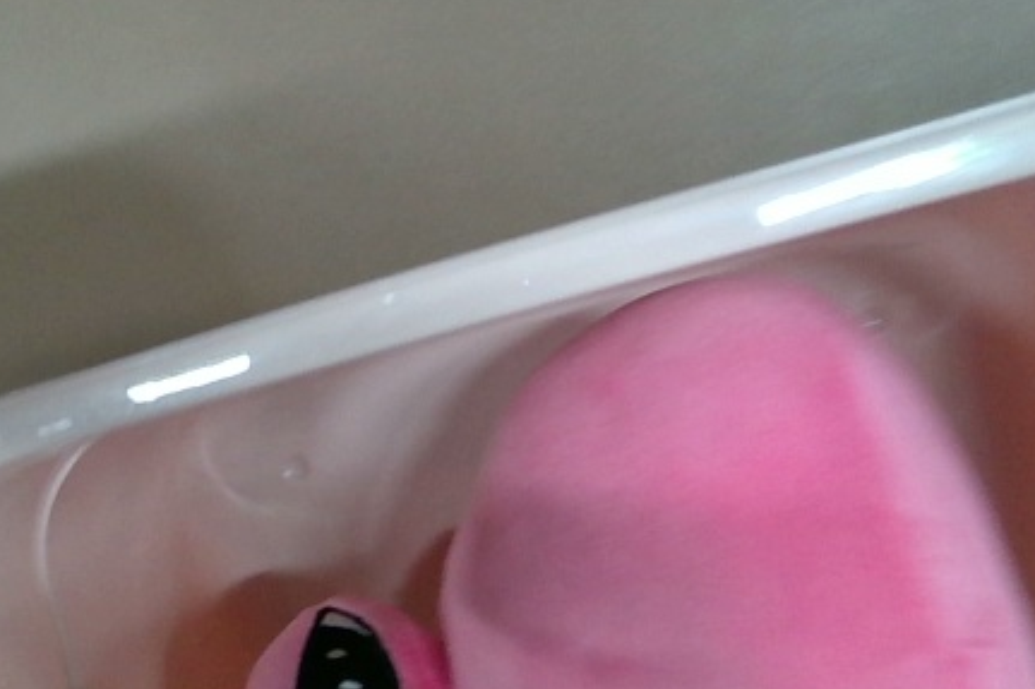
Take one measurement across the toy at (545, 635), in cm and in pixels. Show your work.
Physical size ≈ 19.8 cm
Opposite edges: (254, 677), (1010, 569)
Size in pixels = √((1010 − 254)² + (677 − 569)²) = 764 px
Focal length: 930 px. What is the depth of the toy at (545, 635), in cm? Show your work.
Depth = focal length × physical size ÷ size in pixels = 930 × 19.8 ÷ 764 = 24.1 cm
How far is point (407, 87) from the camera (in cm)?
30.3
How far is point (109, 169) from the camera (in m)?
0.32
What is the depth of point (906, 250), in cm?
29.2
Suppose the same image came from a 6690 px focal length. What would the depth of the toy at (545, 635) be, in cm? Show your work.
Depth = focal length × physical size ÷ size in pixels = 6690 × 19.8 ÷ 764 = 173.4 cm
